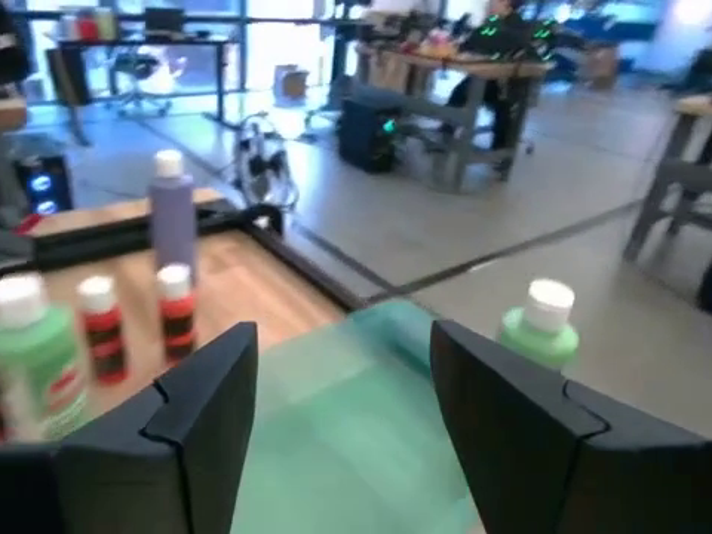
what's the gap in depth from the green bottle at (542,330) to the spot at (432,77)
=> Roughly 3.28 m.
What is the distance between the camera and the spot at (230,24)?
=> Looks like 4.56 m.
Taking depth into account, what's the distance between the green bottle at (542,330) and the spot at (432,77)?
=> That's roughly 3.61 m.
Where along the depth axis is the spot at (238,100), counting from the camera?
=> I'd say 4.86 m.
